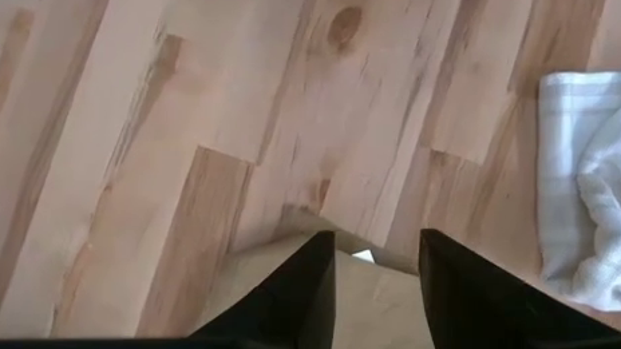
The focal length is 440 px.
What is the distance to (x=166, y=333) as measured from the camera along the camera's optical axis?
28.0cm

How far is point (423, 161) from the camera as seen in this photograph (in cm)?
26.4

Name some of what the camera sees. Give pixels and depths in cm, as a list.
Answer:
- tan cloth (347,306): 25.7 cm

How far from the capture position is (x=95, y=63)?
28.8 centimetres

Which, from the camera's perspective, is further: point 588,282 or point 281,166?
point 281,166

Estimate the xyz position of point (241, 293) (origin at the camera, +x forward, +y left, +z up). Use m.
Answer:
(0.275, 0.043, -0.075)

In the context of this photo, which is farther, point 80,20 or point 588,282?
point 80,20

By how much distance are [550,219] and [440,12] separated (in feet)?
0.475

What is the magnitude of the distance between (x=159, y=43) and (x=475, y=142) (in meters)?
0.210

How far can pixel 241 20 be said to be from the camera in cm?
27.9

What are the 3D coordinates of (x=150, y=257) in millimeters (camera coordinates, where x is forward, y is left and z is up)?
(282, 101, -53)

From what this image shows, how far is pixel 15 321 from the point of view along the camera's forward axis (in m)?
0.291

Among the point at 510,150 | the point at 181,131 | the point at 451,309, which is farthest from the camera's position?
the point at 181,131

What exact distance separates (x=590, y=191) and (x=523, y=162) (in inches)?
1.58

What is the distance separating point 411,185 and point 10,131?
0.262 metres

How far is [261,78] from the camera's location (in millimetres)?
276

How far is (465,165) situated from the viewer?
26.1 cm

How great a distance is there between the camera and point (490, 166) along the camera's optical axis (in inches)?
10.20
